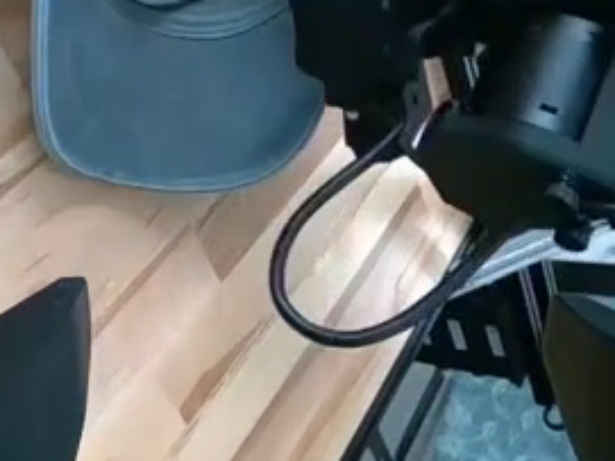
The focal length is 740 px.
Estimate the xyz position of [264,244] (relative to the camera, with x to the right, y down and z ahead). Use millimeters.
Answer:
(-27, 8, 448)

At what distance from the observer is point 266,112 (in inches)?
14.78

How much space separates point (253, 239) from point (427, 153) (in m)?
0.191

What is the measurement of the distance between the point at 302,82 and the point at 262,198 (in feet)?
0.294

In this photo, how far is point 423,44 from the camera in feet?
0.945

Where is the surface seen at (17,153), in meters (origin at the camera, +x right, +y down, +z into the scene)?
(-0.123, -0.033, 0.307)

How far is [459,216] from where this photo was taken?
2.255 feet

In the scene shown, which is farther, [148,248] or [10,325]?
[148,248]

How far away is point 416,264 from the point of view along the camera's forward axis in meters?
0.616

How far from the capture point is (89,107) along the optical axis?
31.4cm

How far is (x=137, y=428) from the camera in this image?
14.69 inches

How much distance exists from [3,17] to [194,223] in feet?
0.478

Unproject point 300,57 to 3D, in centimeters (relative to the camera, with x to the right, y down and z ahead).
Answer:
(-0.3, -7.1, 29.8)

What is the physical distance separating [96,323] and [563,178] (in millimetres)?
221

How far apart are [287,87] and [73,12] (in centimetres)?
11.8

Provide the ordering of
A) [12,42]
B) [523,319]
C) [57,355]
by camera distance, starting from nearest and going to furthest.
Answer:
1. [57,355]
2. [12,42]
3. [523,319]

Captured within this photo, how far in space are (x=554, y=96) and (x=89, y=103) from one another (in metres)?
0.190

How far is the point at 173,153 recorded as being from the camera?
1.165ft

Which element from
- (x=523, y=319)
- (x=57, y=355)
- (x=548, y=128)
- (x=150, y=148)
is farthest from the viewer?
(x=523, y=319)

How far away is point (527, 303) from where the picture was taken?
74.5 cm

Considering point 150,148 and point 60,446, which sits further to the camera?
point 150,148

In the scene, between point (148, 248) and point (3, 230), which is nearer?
point (3, 230)

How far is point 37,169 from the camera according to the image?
31.6cm
